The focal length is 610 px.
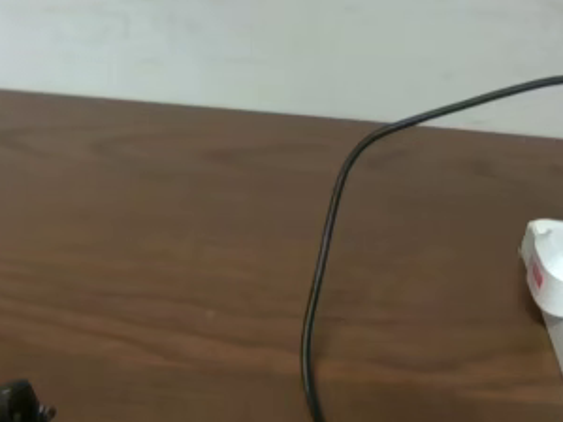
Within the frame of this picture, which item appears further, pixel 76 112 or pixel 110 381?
pixel 76 112

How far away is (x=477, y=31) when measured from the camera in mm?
550

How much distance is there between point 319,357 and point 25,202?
0.851 ft

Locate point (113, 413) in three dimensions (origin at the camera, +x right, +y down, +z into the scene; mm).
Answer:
(-78, 96, 297)

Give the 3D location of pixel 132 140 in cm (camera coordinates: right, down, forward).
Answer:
(-12.9, -6.2, 55.3)

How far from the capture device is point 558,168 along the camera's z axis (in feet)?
1.710

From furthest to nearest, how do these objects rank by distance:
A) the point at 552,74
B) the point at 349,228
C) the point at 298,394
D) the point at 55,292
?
the point at 552,74 > the point at 349,228 > the point at 55,292 > the point at 298,394

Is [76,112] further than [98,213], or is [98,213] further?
[76,112]

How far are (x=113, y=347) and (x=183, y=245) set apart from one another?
0.098 metres

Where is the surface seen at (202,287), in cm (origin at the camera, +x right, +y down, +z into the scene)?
(-4.7, 4.6, 37.8)

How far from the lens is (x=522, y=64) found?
0.560 metres

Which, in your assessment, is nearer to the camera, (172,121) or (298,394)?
(298,394)

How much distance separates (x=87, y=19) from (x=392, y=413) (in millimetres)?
478

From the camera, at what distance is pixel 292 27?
0.575m

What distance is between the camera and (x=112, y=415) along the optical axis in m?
0.296

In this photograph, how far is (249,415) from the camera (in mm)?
295

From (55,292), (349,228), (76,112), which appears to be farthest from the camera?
(76,112)

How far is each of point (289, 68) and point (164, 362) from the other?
13.91 inches

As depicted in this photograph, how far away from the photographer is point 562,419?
289 millimetres

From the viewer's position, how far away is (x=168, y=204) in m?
0.461

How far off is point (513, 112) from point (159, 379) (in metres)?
0.442

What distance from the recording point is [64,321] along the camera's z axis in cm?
35.3

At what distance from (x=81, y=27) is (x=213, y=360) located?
0.407 m
